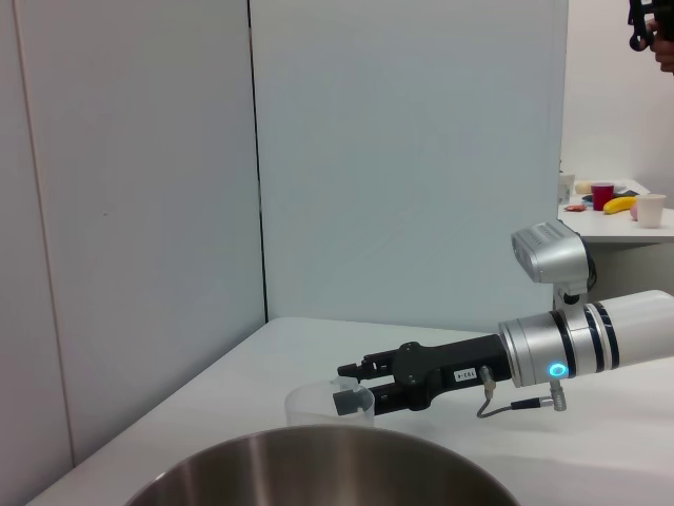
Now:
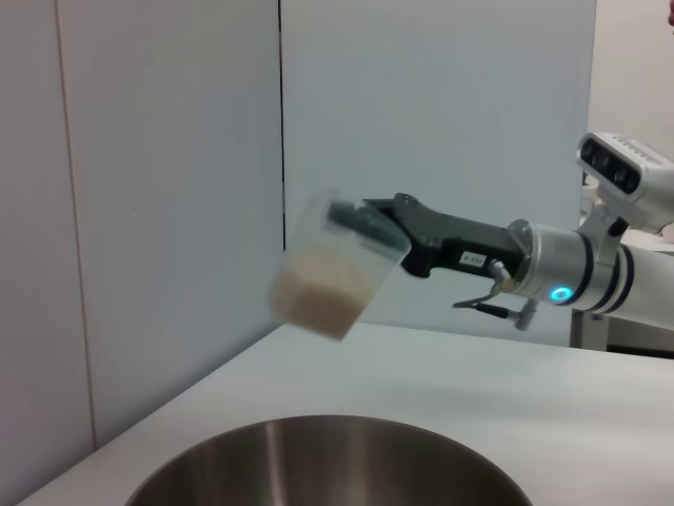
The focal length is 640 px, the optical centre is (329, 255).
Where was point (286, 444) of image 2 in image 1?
[271, 456]
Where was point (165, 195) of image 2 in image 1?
[137, 200]
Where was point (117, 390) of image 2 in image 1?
[94, 404]
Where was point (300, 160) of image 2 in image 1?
[276, 159]
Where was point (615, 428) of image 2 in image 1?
[603, 421]
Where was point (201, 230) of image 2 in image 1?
[176, 234]
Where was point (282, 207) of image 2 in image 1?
[260, 207]
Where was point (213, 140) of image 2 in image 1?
[185, 142]
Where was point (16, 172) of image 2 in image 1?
out of view
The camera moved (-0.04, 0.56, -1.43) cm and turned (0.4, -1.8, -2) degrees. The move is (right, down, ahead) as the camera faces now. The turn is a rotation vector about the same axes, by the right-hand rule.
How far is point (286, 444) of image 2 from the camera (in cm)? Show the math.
Match in image 1: (271, 456)
Lens distortion: small
With the camera's turn undone = (271, 456) rotated by (-0.4, 1.8, 2) degrees = (284, 459)
Disparity in y = 459 - 444 = 15 px
Pixels from centre = 459 - 255 = 204 px
Depth = (focal length × move down - pixels from centre × move ahead) / disparity = (640 × 0.56 - 204 × (-1.43)) / 15 = (358.4 - (-291.72)) / 15 = 650.12 / 15 = 43.3 cm
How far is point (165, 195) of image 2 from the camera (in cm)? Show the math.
Match in image 1: (137, 200)
Lens distortion: small
With the camera's turn undone = (137, 200) rotated by (-0.4, 1.8, 2) degrees = (161, 199)
Disparity in x = 161 - 165 = -4 px, too small to triangulate
Depth ≈ 66.1 cm
